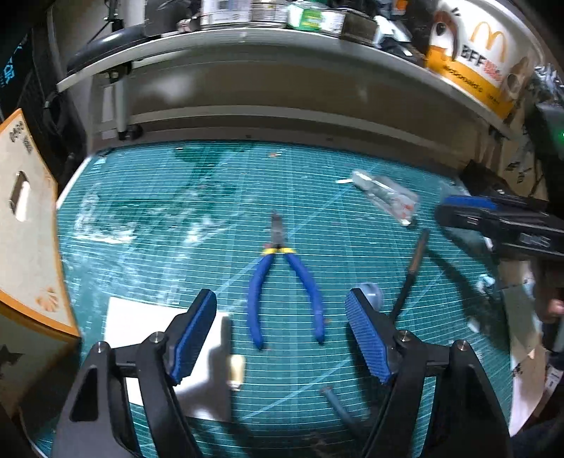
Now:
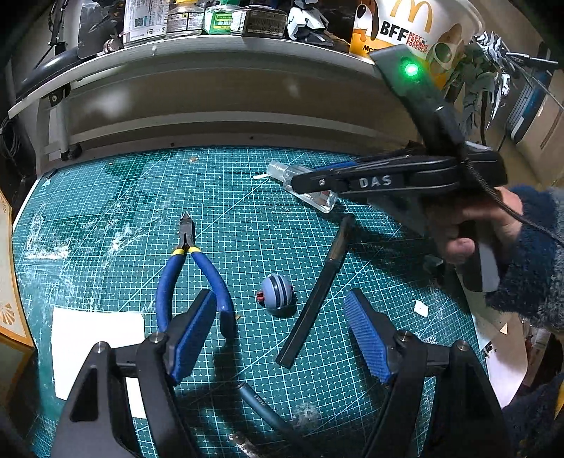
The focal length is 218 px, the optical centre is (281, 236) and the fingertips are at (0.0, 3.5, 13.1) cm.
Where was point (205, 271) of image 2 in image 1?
[300, 274]
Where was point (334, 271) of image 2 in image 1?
[411, 283]
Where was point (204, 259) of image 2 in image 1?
[297, 261]
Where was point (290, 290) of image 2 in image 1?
[380, 297]
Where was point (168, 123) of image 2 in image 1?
[244, 114]
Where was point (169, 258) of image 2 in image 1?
[259, 256]
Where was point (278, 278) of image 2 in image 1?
[374, 286]
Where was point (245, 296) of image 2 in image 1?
[333, 300]
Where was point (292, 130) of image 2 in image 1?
[369, 137]
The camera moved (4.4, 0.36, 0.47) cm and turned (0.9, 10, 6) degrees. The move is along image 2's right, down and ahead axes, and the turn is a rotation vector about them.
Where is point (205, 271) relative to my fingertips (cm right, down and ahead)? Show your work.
In image 1: (300, 274)
Lens distortion: small
With the camera's turn undone = (300, 274) rotated by (-0.9, -10, -6) degrees = (266, 277)
Shift in x = 266 - 205 = 61 px
Pixels from centre = 266 - 281 = -15 px
Depth = (focal length * move right - pixels from centre * move ahead) / shift = (218 * 4.4 - (-15) * 0.47) / 61 = (959.2 - (-7.05)) / 61 = 966.25 / 61 = 15.8 cm
Right of the camera ~ -5.8 cm
Down from the camera ~ 2.7 cm
From the fingertips = (right, down, depth) - fingertips = (-5.8, 2.7, 15.8) - (0.0, 3.5, 13.1) = (-5.8, -0.8, 2.7) cm
Between the fingers? no
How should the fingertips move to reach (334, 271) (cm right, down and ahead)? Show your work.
In image 1: (411, 283)
Lens distortion: too large to triangulate
Depth ~ 17.2 cm
Right of the camera ~ 4.3 cm
Down from the camera ~ 2.9 cm
From the fingertips = (right, down, depth) - fingertips = (4.3, 2.9, 17.2) - (0.0, 3.5, 13.1) = (4.3, -0.6, 4.1) cm
Between the fingers? no
